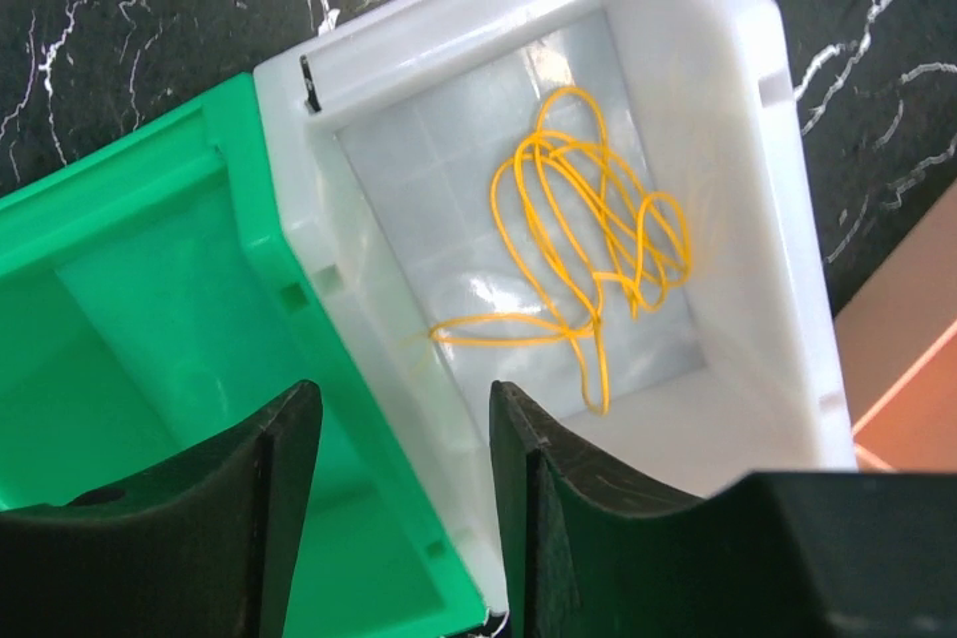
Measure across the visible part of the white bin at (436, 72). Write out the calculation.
True size ~ 12.1 cm
Edge pixels: (334, 325), (815, 238)
Apparent size = sqrt((815 - 334)**2 + (325 - 238)**2) = 489 px
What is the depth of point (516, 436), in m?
0.110
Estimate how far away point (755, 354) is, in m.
0.182
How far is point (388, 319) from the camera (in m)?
0.160
